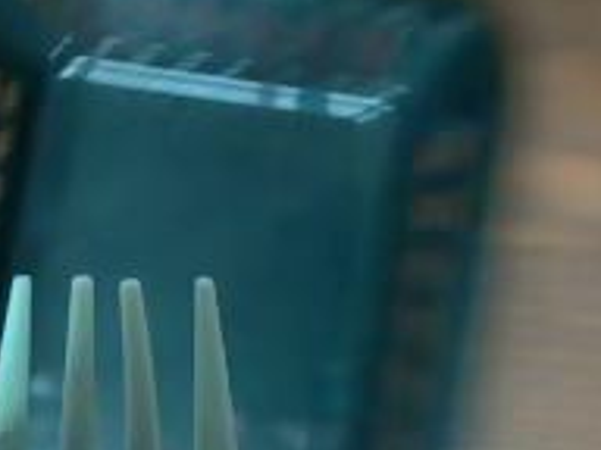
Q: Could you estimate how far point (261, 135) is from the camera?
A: Roughly 276 millimeters from the viewpoint.
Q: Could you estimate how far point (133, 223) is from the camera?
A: Roughly 275 millimeters from the viewpoint.
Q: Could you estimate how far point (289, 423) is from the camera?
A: Roughly 276 millimeters from the viewpoint.
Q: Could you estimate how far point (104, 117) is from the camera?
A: Roughly 275 millimeters from the viewpoint.
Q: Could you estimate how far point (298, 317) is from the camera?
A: Roughly 277 millimeters from the viewpoint.
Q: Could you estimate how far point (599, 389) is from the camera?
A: Roughly 280 millimeters from the viewpoint.
